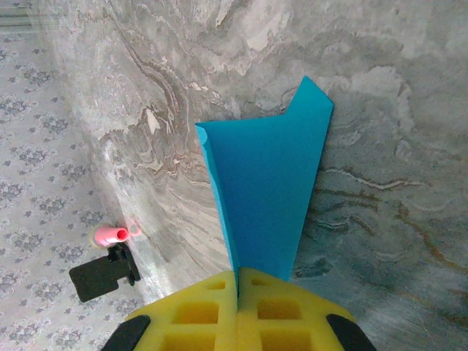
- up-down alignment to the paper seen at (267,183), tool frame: 3.3 centimeters up
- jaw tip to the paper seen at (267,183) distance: 3.5 centimeters
